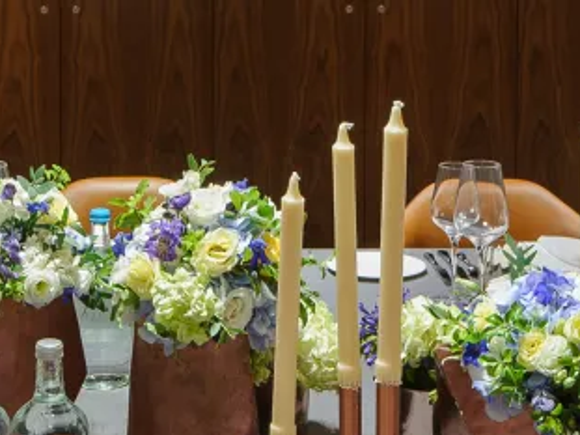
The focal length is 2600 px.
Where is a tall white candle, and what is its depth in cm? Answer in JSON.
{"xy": [392, 247], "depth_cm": 277.4}
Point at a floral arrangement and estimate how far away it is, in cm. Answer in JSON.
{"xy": [213, 273], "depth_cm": 303.1}
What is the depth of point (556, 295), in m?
2.973
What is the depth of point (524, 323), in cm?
297.5
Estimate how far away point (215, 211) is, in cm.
306.2
